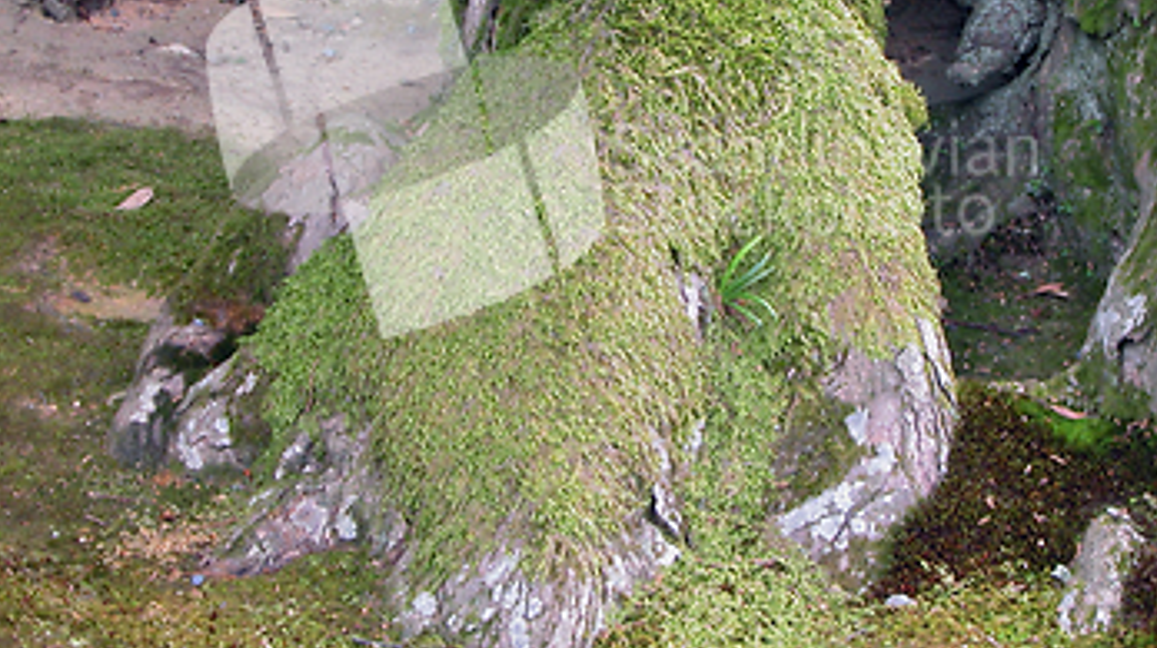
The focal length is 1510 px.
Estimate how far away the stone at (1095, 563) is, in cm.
434.0
